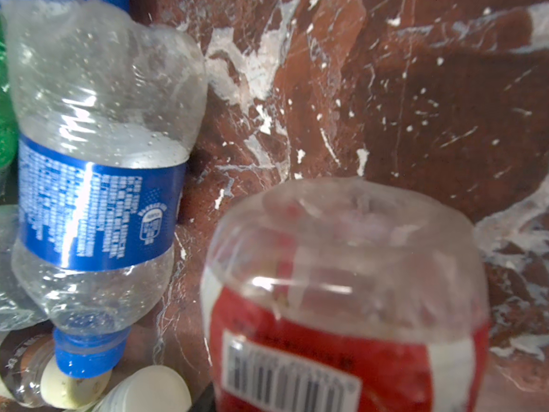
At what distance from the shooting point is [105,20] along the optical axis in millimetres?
111

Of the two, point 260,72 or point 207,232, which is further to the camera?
point 207,232

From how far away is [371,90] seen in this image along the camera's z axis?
0.121 meters

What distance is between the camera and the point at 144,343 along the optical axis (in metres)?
0.203

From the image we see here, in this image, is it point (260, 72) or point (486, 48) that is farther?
point (260, 72)

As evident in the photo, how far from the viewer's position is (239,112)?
0.151m

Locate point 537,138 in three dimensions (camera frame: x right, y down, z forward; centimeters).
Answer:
(8.9, -2.1, 9.6)

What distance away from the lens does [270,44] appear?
0.140 m

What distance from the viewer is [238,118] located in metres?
0.152

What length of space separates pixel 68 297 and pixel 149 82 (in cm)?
8.4

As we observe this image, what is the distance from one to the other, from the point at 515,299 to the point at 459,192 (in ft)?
0.137

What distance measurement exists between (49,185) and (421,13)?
0.467 ft

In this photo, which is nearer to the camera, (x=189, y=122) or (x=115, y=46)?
(x=115, y=46)

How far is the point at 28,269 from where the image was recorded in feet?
0.451

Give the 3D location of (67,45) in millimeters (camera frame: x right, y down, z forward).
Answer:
(-61, -45, 107)

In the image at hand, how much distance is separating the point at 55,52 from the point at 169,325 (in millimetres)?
135

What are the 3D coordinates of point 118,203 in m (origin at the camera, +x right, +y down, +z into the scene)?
(-0.055, -0.001, 0.127)

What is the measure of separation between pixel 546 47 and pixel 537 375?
108mm

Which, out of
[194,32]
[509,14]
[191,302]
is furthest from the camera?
[191,302]

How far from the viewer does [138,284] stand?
5.87 inches

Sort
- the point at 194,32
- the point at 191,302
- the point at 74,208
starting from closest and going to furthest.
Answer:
the point at 74,208 < the point at 194,32 < the point at 191,302

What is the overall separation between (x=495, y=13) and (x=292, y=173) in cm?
9.2

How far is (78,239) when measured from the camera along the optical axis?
12.8cm
